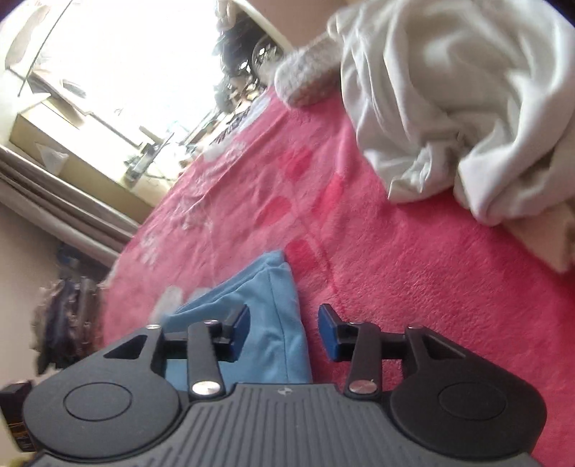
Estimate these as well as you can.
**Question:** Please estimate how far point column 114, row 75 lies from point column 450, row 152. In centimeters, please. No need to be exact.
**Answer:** 321 cm.

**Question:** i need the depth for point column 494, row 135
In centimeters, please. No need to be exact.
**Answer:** 10 cm.

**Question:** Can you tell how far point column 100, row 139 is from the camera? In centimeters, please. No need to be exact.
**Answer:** 174 cm.

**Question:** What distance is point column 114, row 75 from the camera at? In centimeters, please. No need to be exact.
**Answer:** 196 cm.

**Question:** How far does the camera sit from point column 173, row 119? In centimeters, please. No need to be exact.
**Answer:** 249 cm.

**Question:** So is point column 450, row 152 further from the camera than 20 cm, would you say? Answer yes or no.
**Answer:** No.

